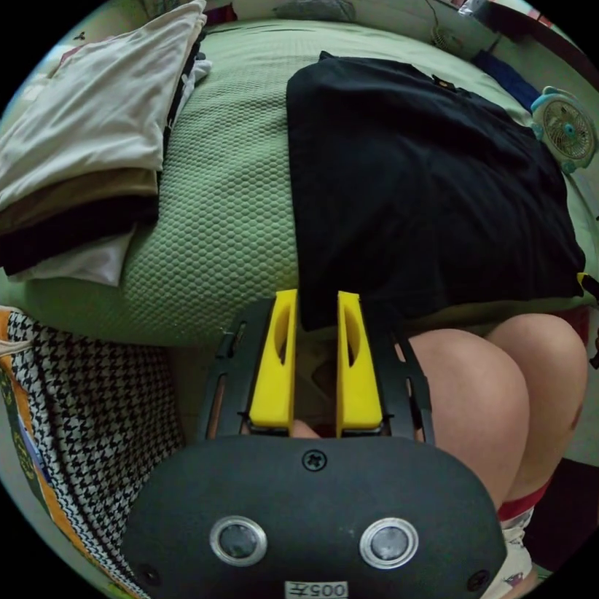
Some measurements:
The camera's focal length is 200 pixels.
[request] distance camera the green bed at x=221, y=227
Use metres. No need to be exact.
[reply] Looks like 0.23 m.
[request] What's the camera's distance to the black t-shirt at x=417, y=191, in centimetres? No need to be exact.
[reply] The camera is 22 cm from the black t-shirt at x=417, y=191.
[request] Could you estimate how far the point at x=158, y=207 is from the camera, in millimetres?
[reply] I'd say 222 mm.
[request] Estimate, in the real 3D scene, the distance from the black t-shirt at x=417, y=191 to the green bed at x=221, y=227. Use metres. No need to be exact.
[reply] About 0.25 m, straight-line.
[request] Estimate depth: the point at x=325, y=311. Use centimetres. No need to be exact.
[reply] The camera is 23 cm from the point at x=325, y=311.
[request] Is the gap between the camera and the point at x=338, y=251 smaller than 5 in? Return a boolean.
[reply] False
